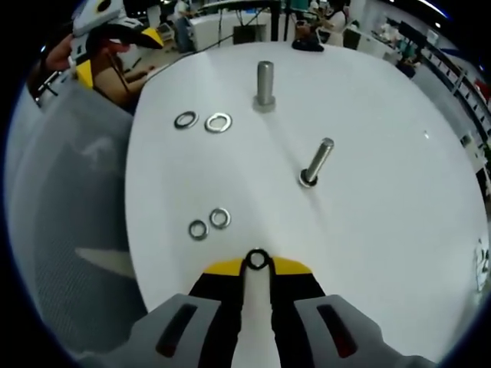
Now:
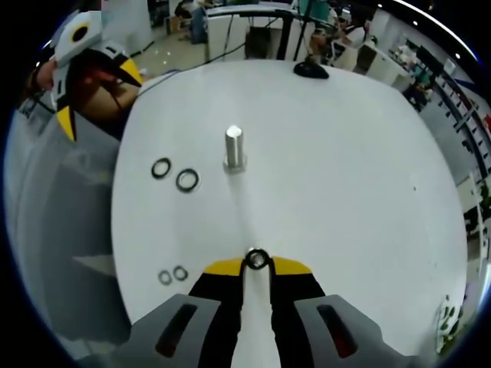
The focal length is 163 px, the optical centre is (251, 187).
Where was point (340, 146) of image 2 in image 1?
[350, 94]
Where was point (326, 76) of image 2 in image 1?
[321, 49]
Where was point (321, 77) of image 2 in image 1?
[318, 51]
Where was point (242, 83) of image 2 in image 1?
[249, 57]
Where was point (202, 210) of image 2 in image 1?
[237, 144]
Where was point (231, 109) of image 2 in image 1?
[246, 73]
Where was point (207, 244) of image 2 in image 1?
[250, 176]
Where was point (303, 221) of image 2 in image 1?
[342, 147]
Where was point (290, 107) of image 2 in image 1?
[298, 69]
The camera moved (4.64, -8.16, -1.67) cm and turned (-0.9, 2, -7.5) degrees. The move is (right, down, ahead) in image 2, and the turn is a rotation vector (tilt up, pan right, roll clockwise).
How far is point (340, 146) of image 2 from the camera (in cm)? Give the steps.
Same point in image 1: (350, 94)
Lens distortion: too large to triangulate
Depth ~ 25.3 cm
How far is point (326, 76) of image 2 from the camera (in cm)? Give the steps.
Same point in image 1: (321, 49)
Lens distortion: too large to triangulate
Depth ~ 34.7 cm
